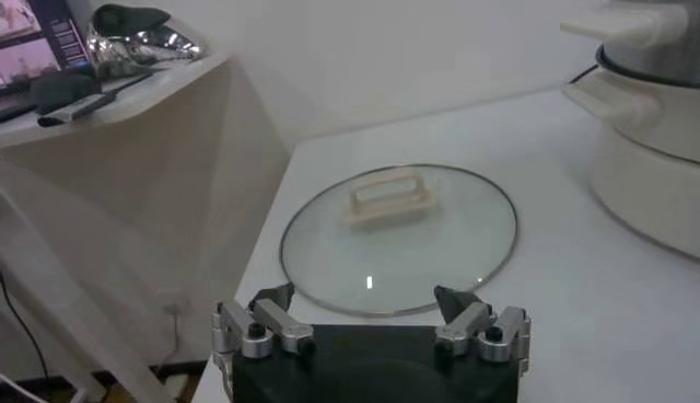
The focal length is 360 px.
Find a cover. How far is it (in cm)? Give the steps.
Location: (399, 237)
Edge pixels: (279, 252), (519, 228)
Apparent size = sqrt((519 - 279)^2 + (252 - 228)^2) = 241 px
Real size: about 27.7 cm
Depth = focal length * real size / apparent size = 360 * 27.7 / 241 = 41.4 cm
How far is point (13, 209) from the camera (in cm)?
82.3
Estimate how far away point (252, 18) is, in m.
0.64
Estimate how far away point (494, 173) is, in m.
0.49
